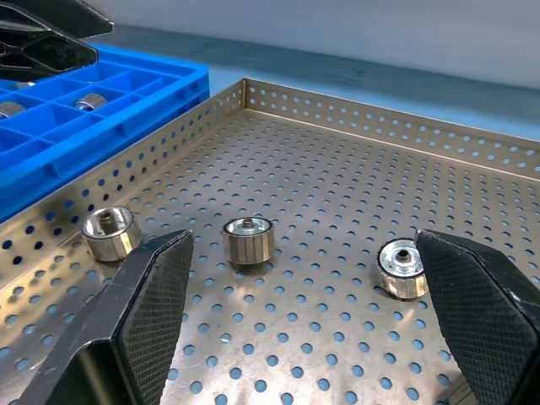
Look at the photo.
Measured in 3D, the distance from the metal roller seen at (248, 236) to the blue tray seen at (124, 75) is 12.3 in.
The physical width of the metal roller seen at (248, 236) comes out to 1.3 in.
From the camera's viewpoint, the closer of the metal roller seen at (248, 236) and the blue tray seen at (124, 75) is the metal roller.
